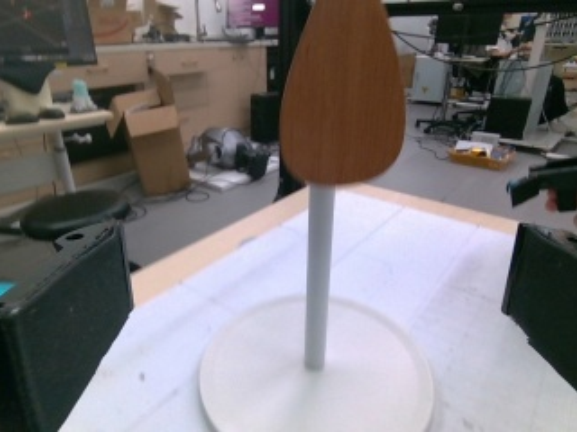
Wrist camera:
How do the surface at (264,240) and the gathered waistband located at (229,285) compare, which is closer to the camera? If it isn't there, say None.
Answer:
None
